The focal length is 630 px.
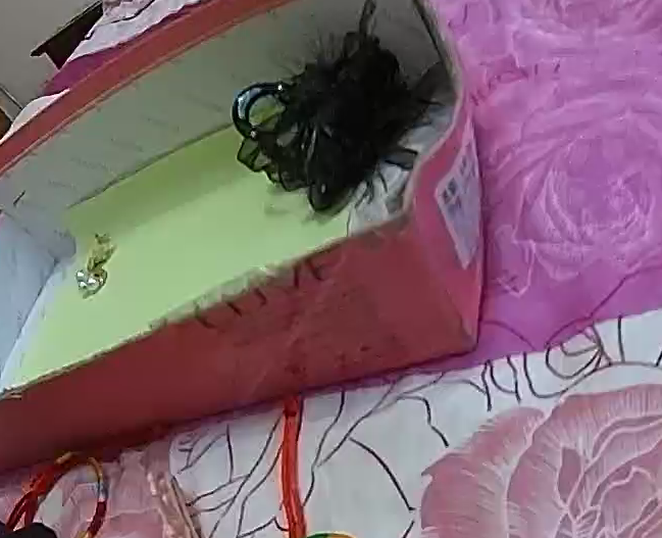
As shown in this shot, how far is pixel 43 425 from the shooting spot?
214 millimetres

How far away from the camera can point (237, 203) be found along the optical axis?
11.63 inches

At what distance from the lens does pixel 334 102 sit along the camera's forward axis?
24.6 centimetres

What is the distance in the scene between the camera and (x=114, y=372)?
0.607ft

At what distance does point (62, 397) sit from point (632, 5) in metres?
0.297

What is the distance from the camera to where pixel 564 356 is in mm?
155

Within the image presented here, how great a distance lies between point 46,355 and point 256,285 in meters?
0.196

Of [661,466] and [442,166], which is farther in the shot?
[442,166]

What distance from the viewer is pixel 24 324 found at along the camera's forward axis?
0.352 metres

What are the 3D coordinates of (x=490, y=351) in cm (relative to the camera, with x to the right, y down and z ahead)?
(4.4, 2.2, 16.8)

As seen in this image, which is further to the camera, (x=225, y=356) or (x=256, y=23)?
(x=256, y=23)

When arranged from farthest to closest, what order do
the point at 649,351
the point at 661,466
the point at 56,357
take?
the point at 56,357
the point at 649,351
the point at 661,466

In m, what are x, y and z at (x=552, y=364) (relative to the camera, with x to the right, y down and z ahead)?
(0.057, 0.024, 0.154)

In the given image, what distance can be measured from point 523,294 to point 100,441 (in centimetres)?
16.1

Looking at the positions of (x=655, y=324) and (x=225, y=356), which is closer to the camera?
(x=655, y=324)

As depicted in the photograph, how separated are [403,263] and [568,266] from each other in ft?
0.179

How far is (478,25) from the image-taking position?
317mm

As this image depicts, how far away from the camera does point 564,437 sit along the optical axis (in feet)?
0.454

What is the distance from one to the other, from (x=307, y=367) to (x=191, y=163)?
0.596 ft

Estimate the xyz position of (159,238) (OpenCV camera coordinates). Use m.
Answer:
(-0.087, -0.019, 0.315)

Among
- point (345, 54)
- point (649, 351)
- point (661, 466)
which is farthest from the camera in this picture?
point (345, 54)

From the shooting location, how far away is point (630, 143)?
0.196m

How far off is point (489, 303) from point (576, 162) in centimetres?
6.4
